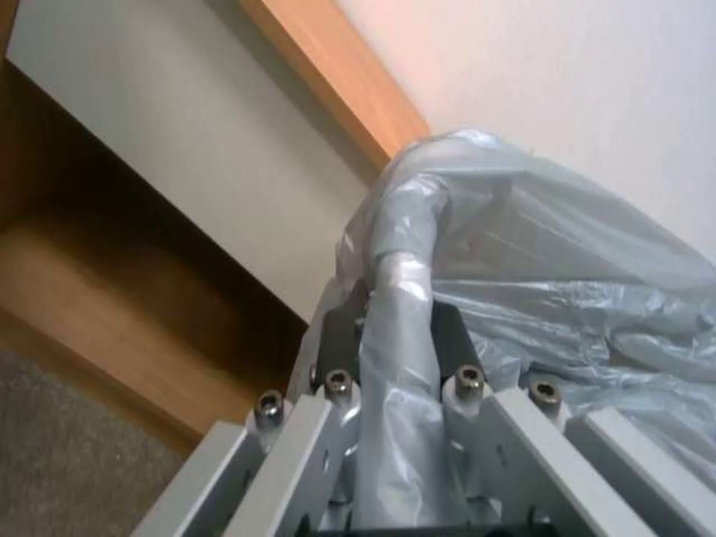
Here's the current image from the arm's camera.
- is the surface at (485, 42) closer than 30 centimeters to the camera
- No.
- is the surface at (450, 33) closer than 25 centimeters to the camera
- No.
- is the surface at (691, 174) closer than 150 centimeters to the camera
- Yes.
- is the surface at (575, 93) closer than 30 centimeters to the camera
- No.
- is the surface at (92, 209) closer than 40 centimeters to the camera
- No.
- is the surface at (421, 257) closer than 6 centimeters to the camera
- No.
